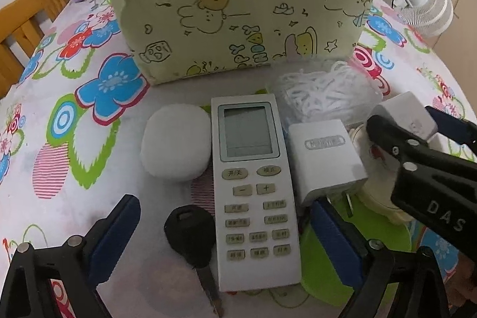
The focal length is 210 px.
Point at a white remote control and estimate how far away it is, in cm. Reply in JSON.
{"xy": [256, 224], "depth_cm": 10.1}
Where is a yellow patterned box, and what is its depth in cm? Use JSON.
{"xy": [218, 2], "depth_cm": 10.9}
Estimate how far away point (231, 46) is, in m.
0.145
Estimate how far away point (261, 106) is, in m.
0.135
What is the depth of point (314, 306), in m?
0.090
